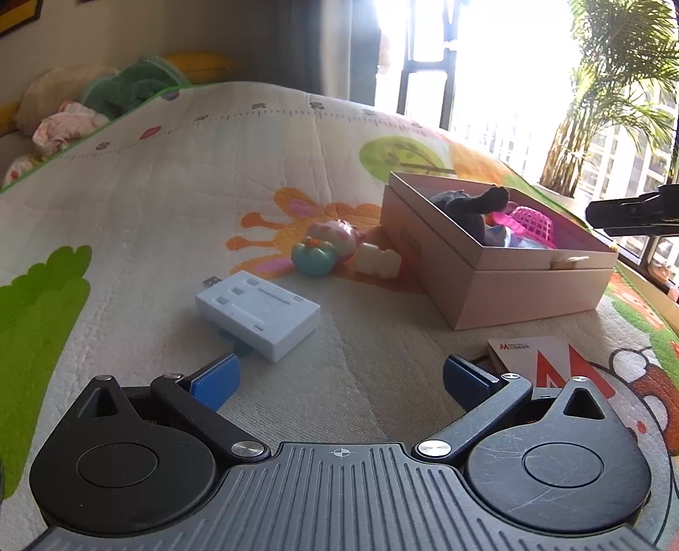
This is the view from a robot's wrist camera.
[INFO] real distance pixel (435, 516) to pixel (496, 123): 271.6 cm
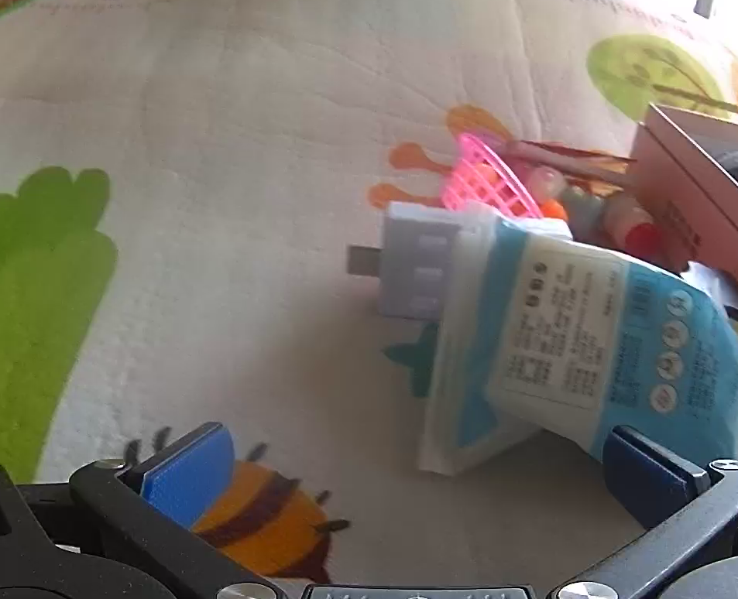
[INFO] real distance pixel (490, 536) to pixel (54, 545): 13.5 cm
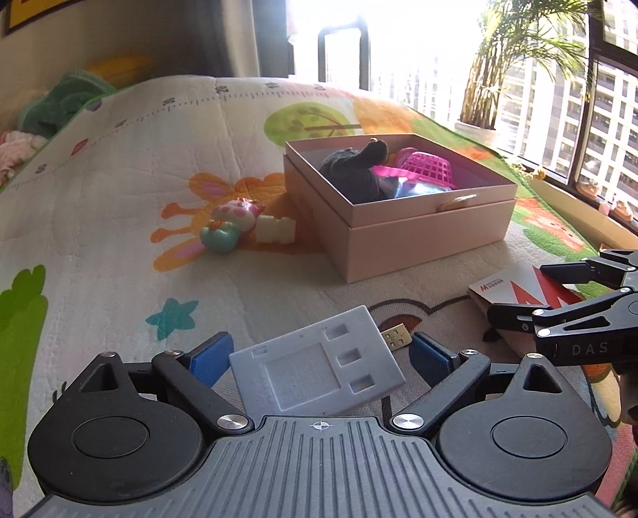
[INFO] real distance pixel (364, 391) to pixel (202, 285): 17.5 cm
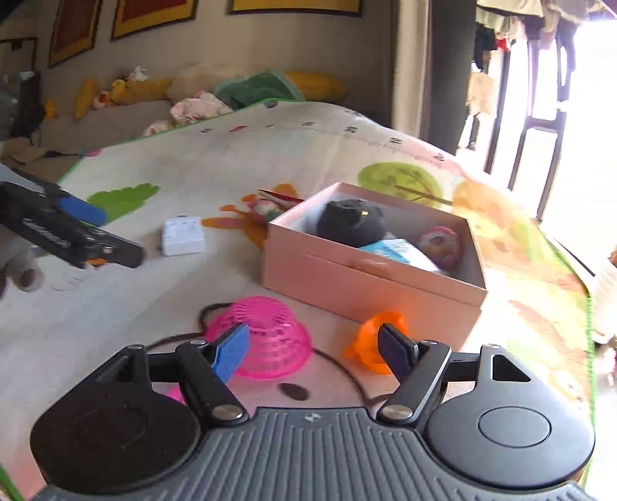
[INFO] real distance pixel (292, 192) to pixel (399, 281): 32.6 cm
